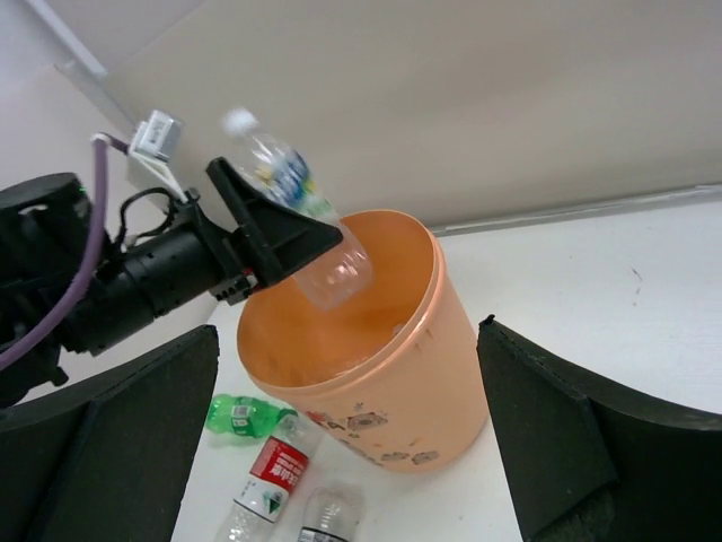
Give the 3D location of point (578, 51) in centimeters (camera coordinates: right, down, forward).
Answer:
(27.4, -28.4, 56.3)

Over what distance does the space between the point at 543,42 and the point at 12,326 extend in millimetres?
630

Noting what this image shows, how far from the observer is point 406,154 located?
773 mm

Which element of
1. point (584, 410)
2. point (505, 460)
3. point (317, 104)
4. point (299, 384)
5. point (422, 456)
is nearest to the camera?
point (584, 410)

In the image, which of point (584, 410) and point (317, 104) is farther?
point (317, 104)

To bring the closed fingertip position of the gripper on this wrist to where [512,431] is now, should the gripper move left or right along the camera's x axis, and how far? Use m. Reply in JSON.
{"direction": "right", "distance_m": 0.044}

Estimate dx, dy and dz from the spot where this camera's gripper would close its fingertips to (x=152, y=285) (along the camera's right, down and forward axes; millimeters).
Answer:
(-141, -12, 158)

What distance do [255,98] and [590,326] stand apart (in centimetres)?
65.3

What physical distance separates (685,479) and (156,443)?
0.102m

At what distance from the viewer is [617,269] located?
0.594 m

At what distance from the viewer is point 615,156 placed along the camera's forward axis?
650mm

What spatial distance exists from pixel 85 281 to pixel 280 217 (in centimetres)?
13.7

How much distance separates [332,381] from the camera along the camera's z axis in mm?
365

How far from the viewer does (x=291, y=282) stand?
1.808 ft

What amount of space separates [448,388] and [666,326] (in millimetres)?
282

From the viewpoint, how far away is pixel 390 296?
0.583m

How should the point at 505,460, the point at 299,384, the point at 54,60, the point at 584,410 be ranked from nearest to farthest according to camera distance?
the point at 584,410, the point at 505,460, the point at 299,384, the point at 54,60

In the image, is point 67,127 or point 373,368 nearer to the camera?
point 373,368

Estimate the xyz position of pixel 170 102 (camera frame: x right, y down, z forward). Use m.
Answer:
(-0.376, -0.336, 0.864)

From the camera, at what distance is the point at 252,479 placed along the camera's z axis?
0.570 m

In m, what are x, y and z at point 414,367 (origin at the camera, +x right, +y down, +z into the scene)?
(0.045, 0.082, 0.391)

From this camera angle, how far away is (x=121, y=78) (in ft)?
2.829

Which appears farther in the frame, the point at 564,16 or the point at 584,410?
the point at 564,16

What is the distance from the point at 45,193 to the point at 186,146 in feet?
2.473

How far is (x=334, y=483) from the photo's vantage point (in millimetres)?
579

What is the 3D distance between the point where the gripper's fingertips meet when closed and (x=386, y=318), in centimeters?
47.1

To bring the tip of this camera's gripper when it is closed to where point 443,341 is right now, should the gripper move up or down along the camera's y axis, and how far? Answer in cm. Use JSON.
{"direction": "down", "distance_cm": 4.3}
